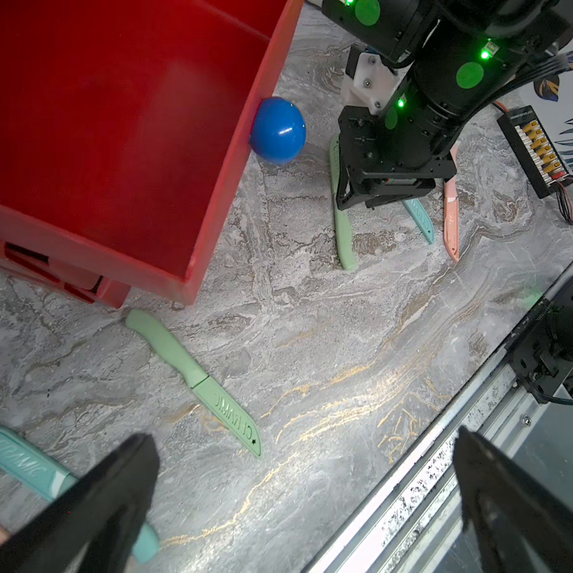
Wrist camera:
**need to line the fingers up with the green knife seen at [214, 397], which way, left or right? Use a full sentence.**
Horizontally, the green knife seen at [214, 397] is offset from the gripper to the left.

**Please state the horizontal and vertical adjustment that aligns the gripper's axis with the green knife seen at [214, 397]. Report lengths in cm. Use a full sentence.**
The alignment correction needed for the green knife seen at [214, 397] in the gripper frame is 8.5 cm to the left and 14.0 cm down.

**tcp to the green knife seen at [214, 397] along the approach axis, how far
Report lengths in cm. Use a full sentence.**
The remaining forward travel before the fingers are even with the green knife seen at [214, 397] is 15.0 cm.

